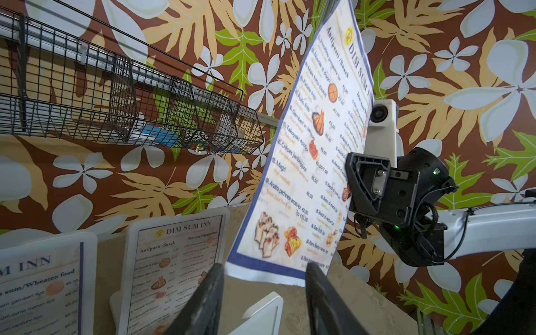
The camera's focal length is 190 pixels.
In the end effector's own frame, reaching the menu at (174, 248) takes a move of 0.149 m left, 0.158 m down and 0.150 m forward.
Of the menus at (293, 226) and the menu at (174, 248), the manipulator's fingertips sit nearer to the menus.
